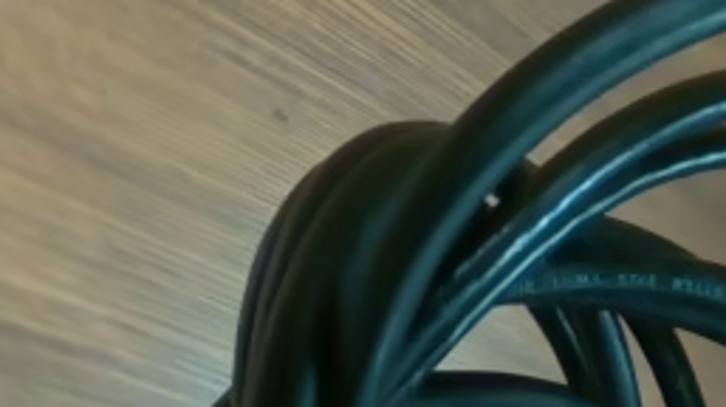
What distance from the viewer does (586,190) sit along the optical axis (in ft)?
0.351

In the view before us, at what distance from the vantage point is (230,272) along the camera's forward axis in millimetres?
299

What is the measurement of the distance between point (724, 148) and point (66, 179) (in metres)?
0.196

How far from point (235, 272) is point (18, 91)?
91mm

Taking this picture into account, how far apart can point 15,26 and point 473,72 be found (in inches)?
6.56

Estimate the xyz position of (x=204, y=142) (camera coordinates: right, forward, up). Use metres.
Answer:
(-0.050, 0.287, 0.019)

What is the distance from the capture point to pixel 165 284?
286 mm

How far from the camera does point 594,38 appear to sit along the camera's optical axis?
0.335 feet

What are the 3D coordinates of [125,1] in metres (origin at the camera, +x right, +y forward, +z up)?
(-0.070, 0.267, 0.060)

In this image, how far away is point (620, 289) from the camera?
0.379 feet

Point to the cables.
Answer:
[713, 306]

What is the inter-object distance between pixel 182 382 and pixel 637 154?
0.214 meters

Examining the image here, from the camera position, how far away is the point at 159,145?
279mm

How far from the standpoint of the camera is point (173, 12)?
10.86 inches

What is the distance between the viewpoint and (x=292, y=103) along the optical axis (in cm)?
30.3
